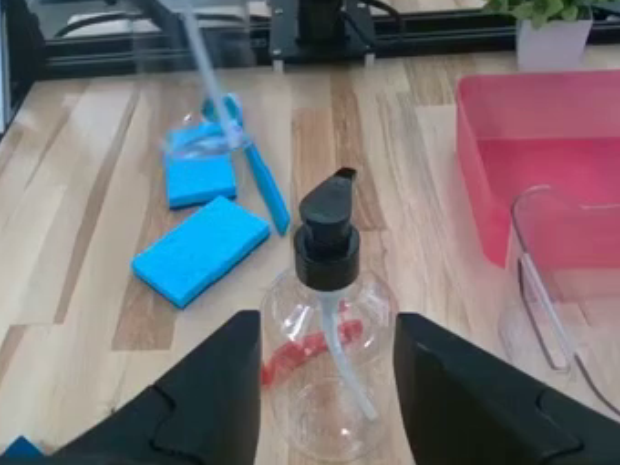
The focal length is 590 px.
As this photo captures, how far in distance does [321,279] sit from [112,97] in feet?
1.578

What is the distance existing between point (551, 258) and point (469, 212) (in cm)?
8.8

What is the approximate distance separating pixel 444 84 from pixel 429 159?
12.5 cm

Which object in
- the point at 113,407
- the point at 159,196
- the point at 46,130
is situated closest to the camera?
the point at 113,407

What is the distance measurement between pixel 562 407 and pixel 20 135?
63.7cm

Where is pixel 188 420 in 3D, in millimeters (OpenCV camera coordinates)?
(-14, 21, 65)

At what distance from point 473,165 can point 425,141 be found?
0.098m

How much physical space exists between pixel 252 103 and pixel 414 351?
0.541 m

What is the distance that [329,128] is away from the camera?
23.04 inches

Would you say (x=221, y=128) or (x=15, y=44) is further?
(x=15, y=44)

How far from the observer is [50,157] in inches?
22.50

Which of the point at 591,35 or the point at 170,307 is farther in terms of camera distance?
the point at 591,35

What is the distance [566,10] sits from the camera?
1.754 ft

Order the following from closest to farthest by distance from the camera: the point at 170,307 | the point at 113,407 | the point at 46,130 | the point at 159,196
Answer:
the point at 113,407
the point at 170,307
the point at 159,196
the point at 46,130

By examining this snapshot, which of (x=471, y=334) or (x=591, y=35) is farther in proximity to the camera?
(x=591, y=35)

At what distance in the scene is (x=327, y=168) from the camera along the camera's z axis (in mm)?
543

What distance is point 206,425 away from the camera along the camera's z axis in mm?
64

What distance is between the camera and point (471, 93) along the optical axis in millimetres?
522

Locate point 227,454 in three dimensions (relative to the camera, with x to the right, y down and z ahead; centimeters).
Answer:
(-1.0, 2.7, 7.0)

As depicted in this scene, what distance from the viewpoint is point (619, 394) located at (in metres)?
0.379

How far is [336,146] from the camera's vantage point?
0.566 metres

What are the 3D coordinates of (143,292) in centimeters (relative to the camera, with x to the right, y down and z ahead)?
(-12.9, 4.6, 44.9)

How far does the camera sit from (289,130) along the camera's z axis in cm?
58.6
